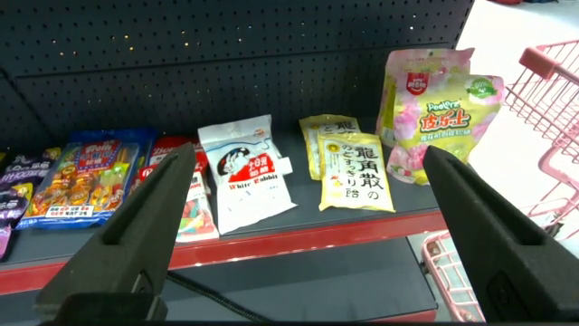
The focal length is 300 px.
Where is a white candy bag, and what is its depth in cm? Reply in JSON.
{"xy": [246, 163], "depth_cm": 54.2}
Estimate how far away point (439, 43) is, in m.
0.616
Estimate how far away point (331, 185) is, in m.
0.534
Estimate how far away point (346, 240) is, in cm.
51.9
